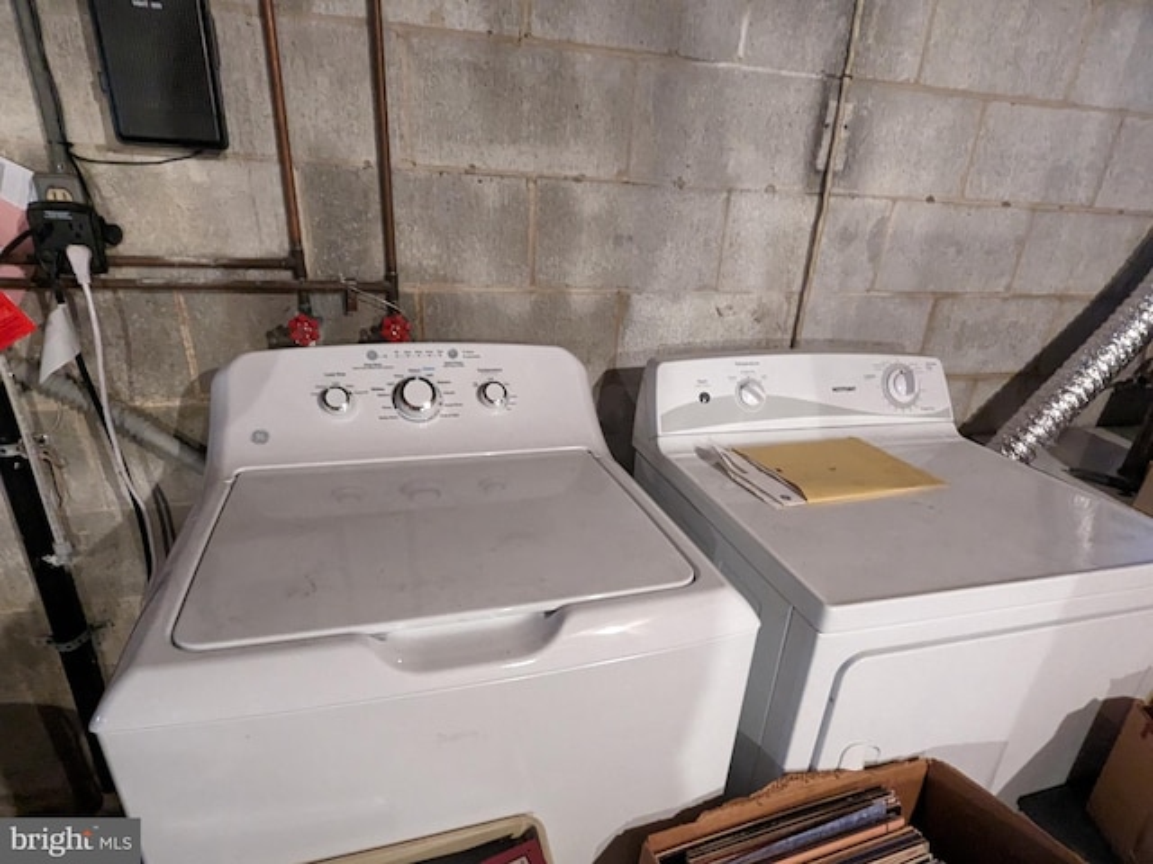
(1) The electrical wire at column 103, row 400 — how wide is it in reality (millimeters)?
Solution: 12 mm
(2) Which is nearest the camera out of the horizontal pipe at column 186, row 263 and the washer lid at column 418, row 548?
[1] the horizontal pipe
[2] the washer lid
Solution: 2
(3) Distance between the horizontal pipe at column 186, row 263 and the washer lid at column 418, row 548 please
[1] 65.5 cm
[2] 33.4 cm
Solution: 1
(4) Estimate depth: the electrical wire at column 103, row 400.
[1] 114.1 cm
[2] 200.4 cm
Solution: 1
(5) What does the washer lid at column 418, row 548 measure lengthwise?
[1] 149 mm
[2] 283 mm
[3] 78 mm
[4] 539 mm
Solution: 4
